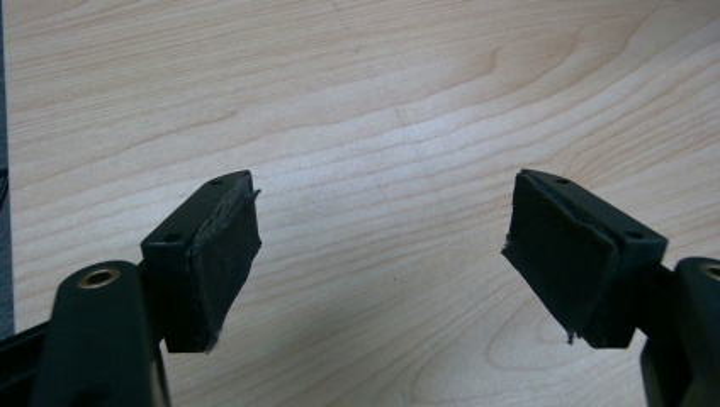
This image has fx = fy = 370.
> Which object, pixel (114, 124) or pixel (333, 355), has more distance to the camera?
Pixel (114, 124)
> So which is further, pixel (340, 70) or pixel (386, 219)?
Pixel (340, 70)
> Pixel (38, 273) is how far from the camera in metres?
0.131 m
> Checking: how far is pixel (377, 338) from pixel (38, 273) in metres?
0.124 m
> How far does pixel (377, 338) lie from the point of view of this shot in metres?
0.131 m
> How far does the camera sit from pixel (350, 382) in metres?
0.125 m
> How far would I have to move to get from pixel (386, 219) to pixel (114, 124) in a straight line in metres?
0.123 m
